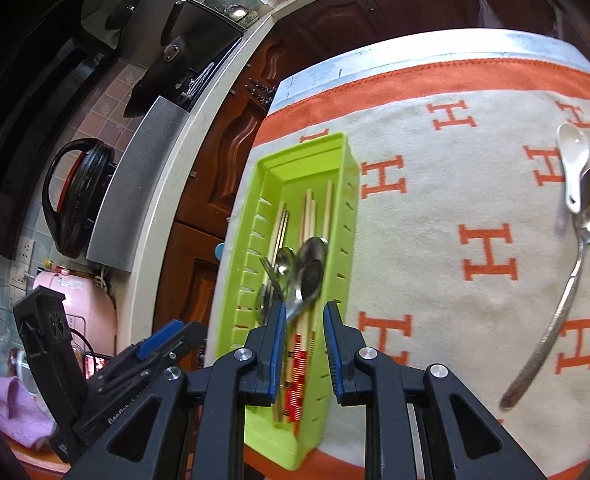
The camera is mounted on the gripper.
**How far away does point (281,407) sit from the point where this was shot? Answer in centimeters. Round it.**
19 centimeters

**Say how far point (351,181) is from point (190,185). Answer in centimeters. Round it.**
32 centimeters

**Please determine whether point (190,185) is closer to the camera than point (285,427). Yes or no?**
no

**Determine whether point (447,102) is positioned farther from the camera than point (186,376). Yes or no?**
yes

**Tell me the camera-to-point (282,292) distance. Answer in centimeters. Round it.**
23 centimeters

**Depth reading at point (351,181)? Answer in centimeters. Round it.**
21 centimeters

